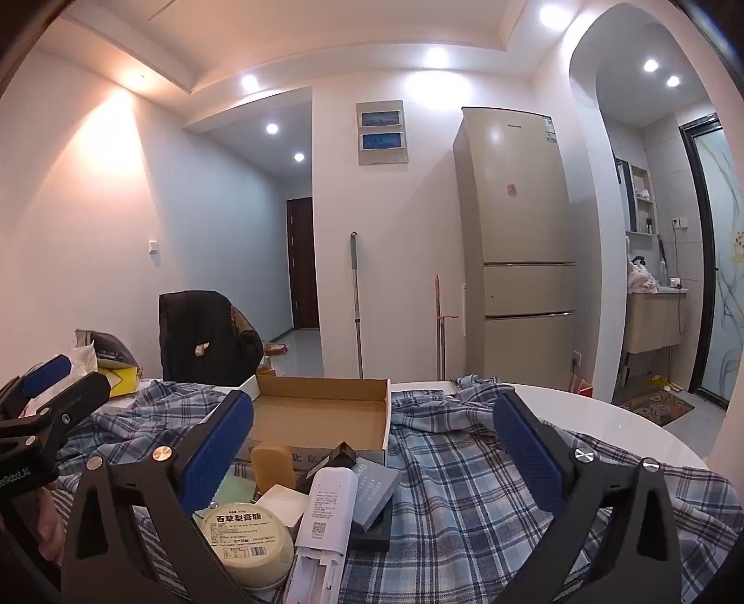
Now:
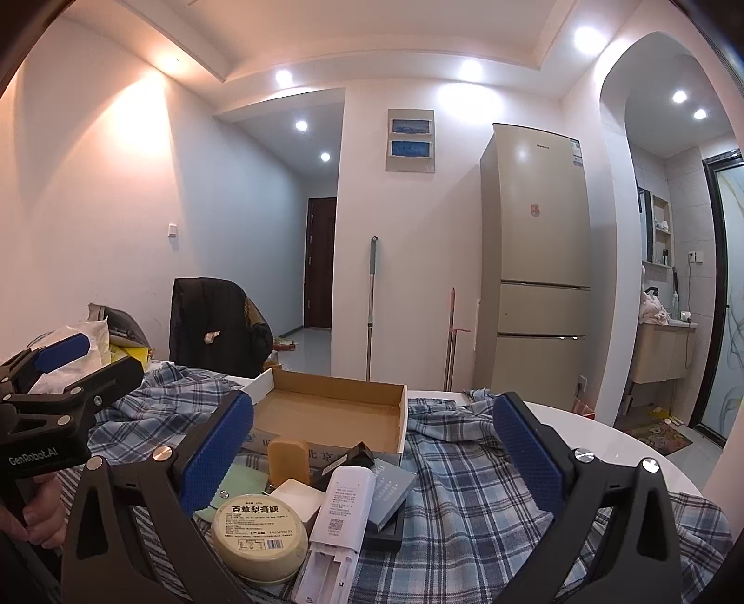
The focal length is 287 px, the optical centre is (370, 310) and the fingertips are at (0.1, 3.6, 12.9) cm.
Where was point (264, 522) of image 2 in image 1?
[248, 530]
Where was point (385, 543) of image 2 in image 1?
[373, 543]
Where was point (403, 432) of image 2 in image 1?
[388, 427]
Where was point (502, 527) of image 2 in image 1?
[495, 518]
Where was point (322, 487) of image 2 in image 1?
[306, 491]
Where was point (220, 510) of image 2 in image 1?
[205, 520]
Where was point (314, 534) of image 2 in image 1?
[299, 538]
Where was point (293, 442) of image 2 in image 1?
[273, 448]
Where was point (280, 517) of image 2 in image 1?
[263, 524]
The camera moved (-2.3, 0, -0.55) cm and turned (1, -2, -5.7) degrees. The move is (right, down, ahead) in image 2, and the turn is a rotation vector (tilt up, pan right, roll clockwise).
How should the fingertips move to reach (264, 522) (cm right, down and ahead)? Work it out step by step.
In image 1: (248, 530)
Lens distortion: too large to triangulate
Depth ≈ 15.3 cm
Right of the camera ≈ -7.6 cm
Down from the camera ≈ 15.3 cm
From the fingertips = (right, down, depth) - fingertips = (-7.6, 15.3, 15.3) - (0.1, 3.6, 12.9) = (-7.7, 11.7, 2.4) cm
Between the fingers? no
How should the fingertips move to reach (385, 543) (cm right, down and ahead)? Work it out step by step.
In image 1: (373, 543)
Lens distortion: too large to triangulate
Depth ≈ 17.5 cm
Right of the camera ≈ 1.2 cm
Down from the camera ≈ 19.0 cm
From the fingertips = (right, down, depth) - fingertips = (1.2, 19.0, 17.5) - (0.1, 3.6, 12.9) = (1.1, 15.4, 4.6) cm
Between the fingers? no
